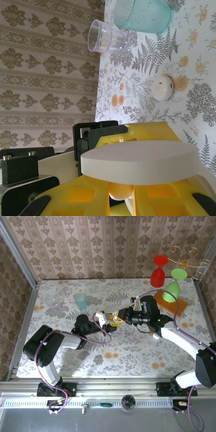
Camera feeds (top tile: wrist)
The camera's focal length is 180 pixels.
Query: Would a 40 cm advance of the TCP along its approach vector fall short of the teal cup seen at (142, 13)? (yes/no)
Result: no
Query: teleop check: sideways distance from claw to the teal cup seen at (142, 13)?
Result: Best guess: 42 mm to the right.
